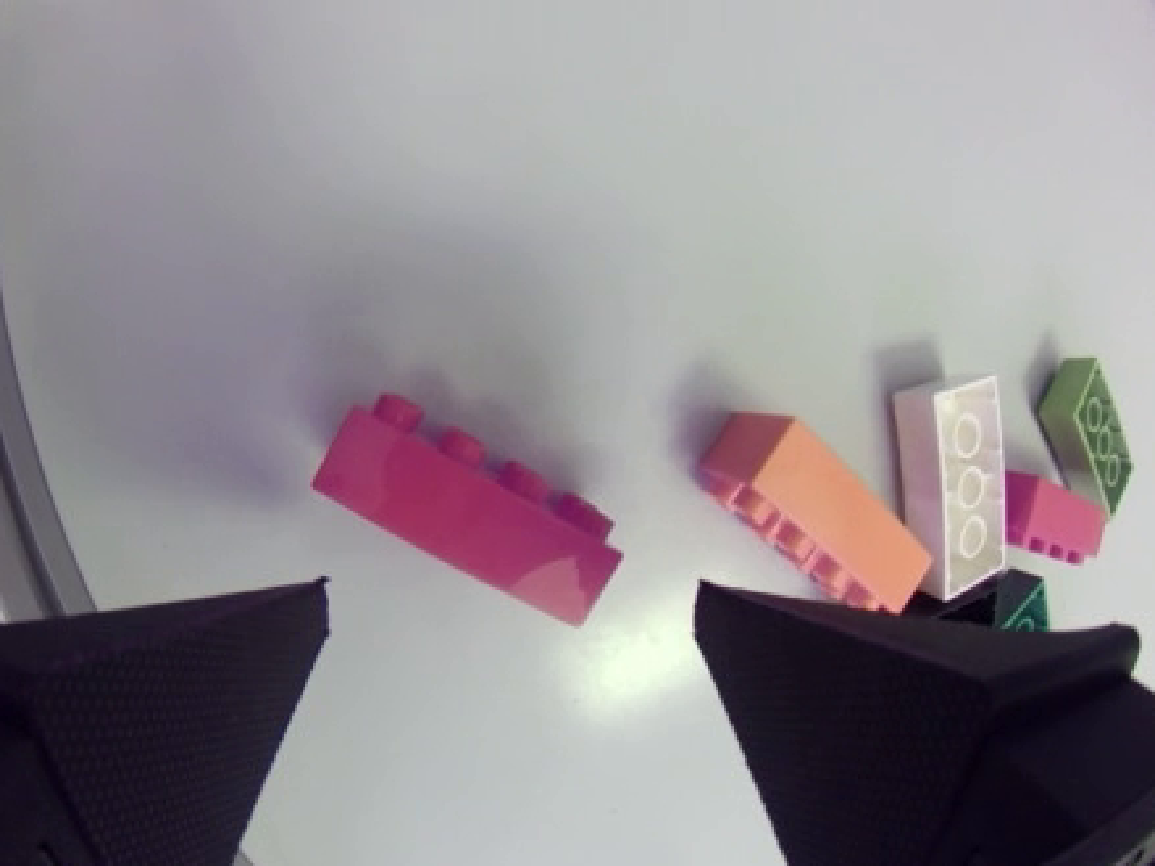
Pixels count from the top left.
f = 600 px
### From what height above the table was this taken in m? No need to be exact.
0.15 m

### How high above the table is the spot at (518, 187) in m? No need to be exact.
0.00 m

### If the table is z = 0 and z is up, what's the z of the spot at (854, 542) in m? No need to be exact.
0.03 m

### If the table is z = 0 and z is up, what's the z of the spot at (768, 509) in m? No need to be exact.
0.03 m

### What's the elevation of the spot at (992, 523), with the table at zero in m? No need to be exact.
0.02 m

